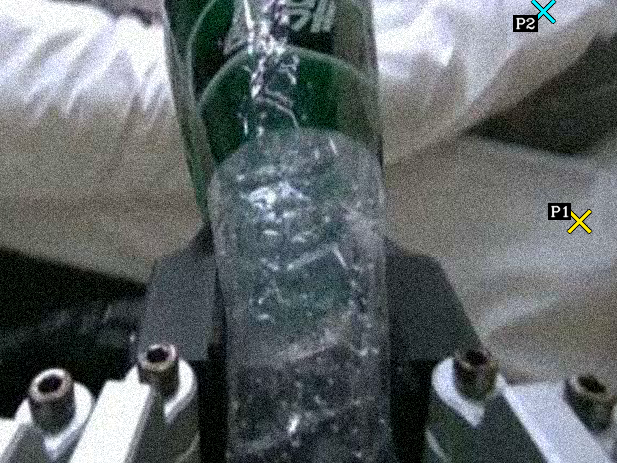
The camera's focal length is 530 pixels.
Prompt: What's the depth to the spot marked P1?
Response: It's 635 mm away.

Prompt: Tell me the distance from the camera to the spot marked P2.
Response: It's roughly 640 mm from the lens.

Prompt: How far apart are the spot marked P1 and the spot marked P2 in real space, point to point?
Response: I'd say 187 mm.

